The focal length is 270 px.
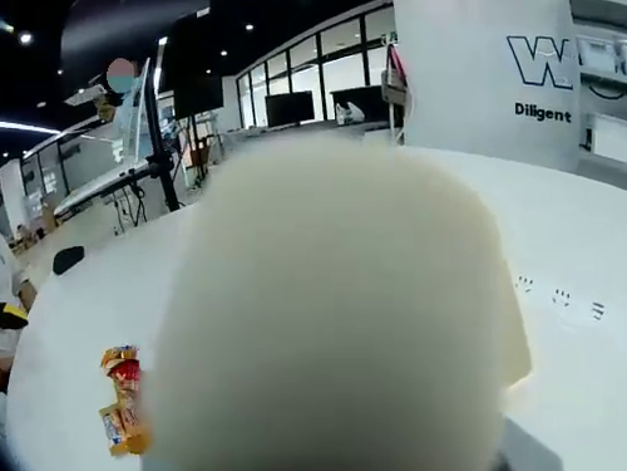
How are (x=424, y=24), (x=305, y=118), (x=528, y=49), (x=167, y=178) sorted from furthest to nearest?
1. (x=305, y=118)
2. (x=424, y=24)
3. (x=528, y=49)
4. (x=167, y=178)

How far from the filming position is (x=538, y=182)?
0.403m

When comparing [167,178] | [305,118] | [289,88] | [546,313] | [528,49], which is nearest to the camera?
[546,313]

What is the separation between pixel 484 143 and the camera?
189.7cm

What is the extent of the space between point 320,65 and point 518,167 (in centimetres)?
396.0

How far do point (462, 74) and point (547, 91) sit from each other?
784 mm

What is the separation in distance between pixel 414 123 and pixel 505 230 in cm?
228.1

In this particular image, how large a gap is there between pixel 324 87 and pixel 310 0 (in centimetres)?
145.3

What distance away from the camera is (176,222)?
0.480 m

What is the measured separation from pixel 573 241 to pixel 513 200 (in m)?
0.153

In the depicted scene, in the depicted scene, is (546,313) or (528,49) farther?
(528,49)

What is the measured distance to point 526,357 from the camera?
0.097 meters

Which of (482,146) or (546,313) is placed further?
(482,146)

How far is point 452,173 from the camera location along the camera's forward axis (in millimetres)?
499

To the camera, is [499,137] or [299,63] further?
[299,63]

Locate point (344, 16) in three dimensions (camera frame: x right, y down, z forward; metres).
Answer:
(0.313, -3.091, 2.788)

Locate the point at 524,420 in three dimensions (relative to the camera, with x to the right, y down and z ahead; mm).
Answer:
(115, 110, 86)

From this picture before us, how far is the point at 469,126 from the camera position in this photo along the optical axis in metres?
1.920

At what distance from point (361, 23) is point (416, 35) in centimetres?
143.7

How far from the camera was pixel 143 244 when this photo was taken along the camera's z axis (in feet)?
1.344

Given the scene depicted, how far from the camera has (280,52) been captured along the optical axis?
399.1 cm

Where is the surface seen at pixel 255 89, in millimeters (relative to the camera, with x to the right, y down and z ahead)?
(-1191, -2728, 4400)

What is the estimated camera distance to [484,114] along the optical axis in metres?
1.779
